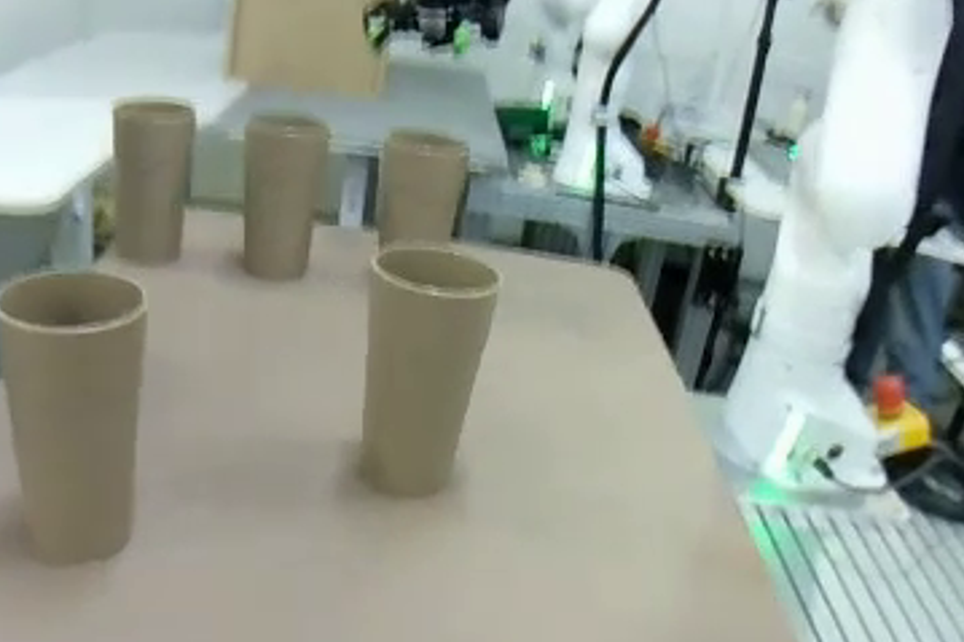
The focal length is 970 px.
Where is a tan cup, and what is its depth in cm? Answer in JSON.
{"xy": [76, 506], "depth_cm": 55.8}
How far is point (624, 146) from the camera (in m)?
2.12
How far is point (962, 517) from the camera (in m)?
1.05
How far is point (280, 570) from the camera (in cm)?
60.1
